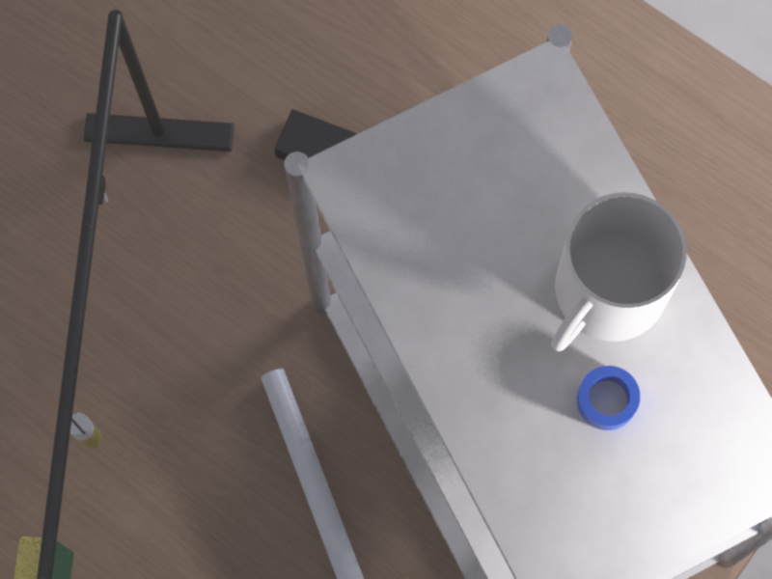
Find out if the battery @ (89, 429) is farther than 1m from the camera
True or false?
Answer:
true
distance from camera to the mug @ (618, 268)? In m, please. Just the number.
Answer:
1.47
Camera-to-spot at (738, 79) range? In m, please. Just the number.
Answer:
2.00
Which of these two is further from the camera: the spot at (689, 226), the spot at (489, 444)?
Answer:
spot at (689, 226)
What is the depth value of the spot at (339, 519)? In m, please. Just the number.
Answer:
1.86
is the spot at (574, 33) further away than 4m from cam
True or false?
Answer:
false
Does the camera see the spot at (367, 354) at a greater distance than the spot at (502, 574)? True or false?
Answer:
true
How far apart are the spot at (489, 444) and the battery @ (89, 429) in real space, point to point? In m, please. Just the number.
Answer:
0.43
